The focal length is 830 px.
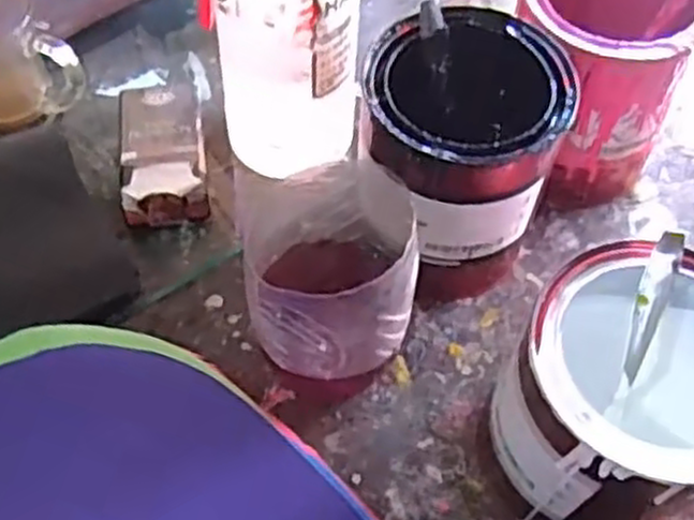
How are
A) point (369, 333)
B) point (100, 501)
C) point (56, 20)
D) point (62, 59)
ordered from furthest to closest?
1. point (56, 20)
2. point (62, 59)
3. point (100, 501)
4. point (369, 333)

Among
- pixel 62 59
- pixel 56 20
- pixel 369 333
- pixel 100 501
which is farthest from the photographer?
pixel 56 20

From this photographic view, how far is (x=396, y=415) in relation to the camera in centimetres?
47.8

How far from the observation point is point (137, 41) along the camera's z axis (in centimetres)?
62.6

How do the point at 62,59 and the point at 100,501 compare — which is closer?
the point at 100,501

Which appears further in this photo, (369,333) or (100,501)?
(100,501)

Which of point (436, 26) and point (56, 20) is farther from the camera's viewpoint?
point (56, 20)

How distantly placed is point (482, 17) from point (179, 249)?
0.231 metres

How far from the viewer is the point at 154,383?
45.7 cm

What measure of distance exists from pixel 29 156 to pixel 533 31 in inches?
12.15

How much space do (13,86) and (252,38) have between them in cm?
22.0

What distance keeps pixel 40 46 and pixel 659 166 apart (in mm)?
417

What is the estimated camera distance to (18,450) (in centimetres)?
45.1

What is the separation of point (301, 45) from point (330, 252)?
0.397 ft

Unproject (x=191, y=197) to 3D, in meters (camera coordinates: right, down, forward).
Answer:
(-0.096, -0.038, 0.509)

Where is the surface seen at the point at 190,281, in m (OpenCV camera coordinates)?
(-0.100, 0.014, 0.524)

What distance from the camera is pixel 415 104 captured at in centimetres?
46.3

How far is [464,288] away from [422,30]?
15.6 centimetres

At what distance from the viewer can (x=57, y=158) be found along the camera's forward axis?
51.6 centimetres

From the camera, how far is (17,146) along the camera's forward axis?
19.96 inches

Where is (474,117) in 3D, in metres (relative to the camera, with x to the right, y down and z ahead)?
(0.073, -0.082, 0.482)

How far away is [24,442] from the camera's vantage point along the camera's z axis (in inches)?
17.76

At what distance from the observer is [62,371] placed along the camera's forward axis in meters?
0.452
